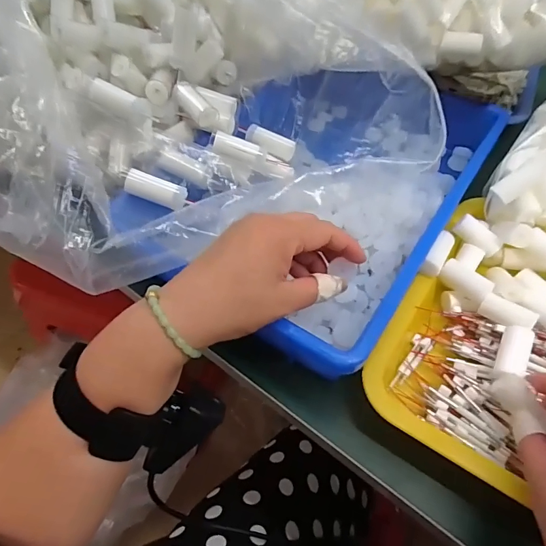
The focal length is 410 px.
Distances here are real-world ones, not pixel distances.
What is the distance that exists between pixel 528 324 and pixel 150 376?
282 millimetres

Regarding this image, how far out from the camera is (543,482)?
22.2cm

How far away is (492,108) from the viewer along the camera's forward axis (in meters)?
0.451

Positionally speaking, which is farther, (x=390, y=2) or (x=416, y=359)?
(x=390, y=2)

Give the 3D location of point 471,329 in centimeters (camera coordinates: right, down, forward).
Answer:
(16.5, 4.8, 33.8)

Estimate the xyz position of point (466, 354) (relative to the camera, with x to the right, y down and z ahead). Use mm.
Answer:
(152, 66, 318)

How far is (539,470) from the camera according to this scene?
229mm

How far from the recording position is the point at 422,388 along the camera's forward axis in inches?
12.17

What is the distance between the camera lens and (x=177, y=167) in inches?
14.45

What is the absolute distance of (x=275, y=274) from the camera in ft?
0.859

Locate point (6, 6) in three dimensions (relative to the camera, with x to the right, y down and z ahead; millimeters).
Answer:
(-188, -186, 301)

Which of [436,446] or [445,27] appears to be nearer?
[436,446]

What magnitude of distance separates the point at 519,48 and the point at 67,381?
1.675 feet

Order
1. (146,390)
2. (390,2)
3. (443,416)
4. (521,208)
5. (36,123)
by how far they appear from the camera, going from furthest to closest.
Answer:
1. (390,2)
2. (521,208)
3. (36,123)
4. (443,416)
5. (146,390)

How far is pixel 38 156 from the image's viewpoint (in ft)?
1.038

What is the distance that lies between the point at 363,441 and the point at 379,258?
0.150 metres

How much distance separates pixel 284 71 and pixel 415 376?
1.021ft

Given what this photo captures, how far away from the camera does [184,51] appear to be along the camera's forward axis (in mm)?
395

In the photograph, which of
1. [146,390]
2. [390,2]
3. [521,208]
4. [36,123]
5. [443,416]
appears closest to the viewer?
[146,390]

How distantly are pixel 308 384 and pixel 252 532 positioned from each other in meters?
0.213

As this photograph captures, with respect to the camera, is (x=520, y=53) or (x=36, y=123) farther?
(x=520, y=53)

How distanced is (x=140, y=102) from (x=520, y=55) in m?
0.384

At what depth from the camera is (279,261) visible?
0.855 ft
